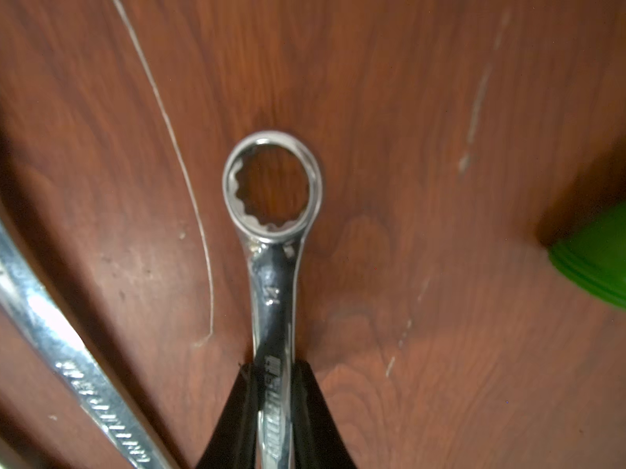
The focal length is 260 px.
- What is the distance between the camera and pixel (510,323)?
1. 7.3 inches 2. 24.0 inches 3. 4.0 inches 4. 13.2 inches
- 3
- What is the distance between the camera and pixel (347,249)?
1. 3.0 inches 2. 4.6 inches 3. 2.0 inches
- 1
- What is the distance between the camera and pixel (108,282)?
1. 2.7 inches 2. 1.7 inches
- 1
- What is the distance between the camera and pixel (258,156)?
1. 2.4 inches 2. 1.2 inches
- 1
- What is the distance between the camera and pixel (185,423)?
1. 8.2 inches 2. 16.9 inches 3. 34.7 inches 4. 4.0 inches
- 4
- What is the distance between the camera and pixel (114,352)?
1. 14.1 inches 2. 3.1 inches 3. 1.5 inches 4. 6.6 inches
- 2
